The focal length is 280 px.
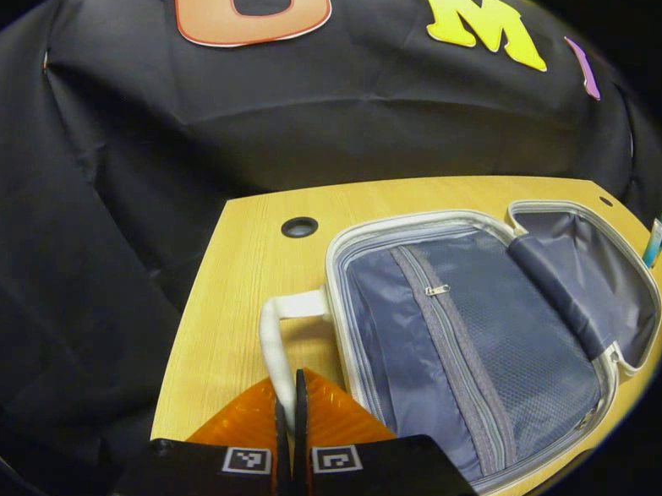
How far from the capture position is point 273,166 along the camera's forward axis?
440 millimetres

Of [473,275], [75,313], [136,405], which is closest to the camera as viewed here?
[473,275]

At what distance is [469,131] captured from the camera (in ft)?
1.433

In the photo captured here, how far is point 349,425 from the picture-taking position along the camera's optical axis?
0.079 m

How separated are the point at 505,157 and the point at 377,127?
0.317 metres

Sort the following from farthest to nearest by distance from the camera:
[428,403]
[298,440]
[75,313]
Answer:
1. [75,313]
2. [428,403]
3. [298,440]

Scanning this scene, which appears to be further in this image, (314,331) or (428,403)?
(314,331)

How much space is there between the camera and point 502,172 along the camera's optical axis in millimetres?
504

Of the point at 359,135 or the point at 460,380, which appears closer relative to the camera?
the point at 460,380

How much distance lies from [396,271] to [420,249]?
0.120ft

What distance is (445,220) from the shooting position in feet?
0.765

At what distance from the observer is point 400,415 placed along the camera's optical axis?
12.0cm

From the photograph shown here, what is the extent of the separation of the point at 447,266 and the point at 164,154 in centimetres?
46.9

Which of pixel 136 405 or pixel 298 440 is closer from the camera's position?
pixel 298 440

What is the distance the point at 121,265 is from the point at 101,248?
0.186ft

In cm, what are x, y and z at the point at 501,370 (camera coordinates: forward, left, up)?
(13.3, -11.7, -8.7)

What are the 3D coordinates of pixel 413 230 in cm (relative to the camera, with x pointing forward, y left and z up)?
(23.0, -7.4, 1.8)

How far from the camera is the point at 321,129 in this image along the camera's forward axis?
41.1 cm

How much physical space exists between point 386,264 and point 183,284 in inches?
19.42

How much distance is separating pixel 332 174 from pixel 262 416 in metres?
0.445

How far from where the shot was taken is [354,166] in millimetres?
460

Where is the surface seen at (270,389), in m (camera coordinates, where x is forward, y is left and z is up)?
(0.107, 0.026, -0.076)

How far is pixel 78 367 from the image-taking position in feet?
0.832
